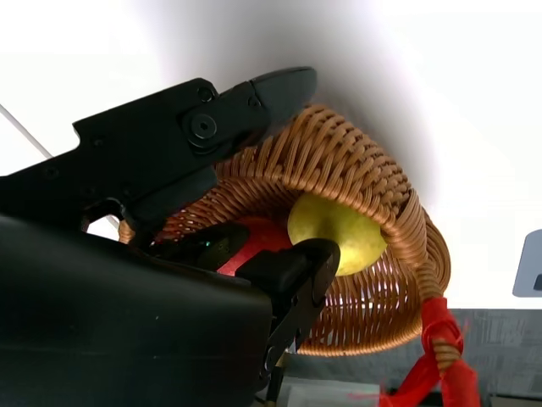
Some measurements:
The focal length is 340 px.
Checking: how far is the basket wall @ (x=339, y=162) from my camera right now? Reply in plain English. Along the camera's viewing axis, the basket wall @ (x=339, y=162) is 14 centimeters out.
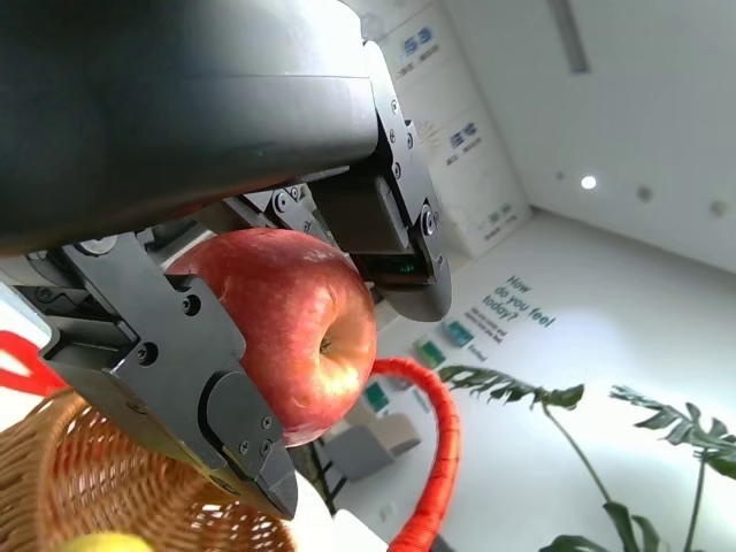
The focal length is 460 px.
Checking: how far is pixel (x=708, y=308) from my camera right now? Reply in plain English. Along the camera's viewing axis, pixel (x=708, y=308) is 274 centimeters out.
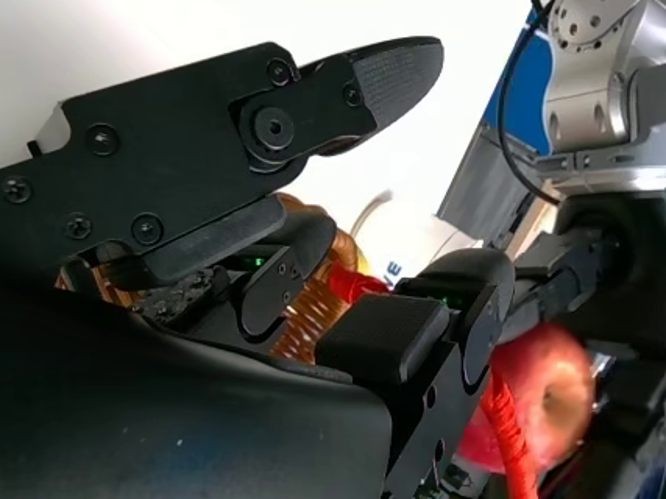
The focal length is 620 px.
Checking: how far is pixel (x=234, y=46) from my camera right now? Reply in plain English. Along the camera's viewing axis, pixel (x=234, y=46) is 27 centimeters out.
